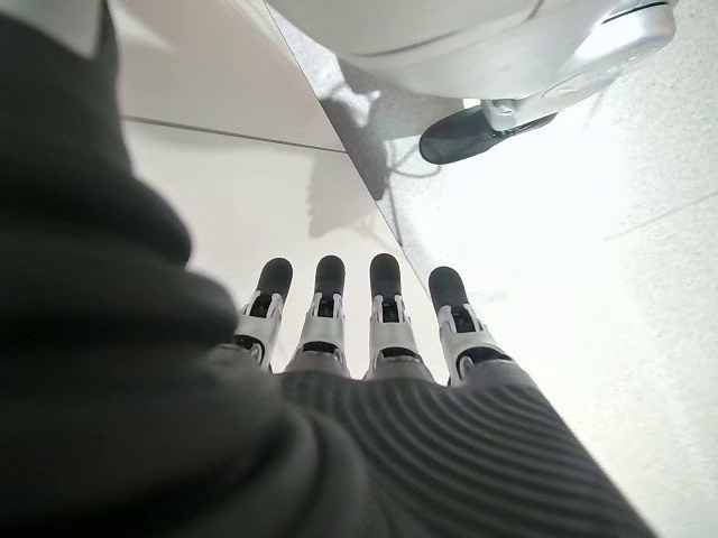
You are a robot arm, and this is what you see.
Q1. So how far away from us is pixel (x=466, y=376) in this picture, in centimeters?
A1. approx. 8.3 centimeters

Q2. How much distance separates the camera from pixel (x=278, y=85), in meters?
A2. approx. 0.377 meters

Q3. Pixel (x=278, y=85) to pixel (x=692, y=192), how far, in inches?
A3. approx. 22.0 inches

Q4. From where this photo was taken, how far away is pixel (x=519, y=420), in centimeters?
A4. approx. 6.3 centimeters

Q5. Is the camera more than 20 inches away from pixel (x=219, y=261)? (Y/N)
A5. N

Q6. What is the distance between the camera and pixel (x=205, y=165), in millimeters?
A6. approx. 208 millimeters

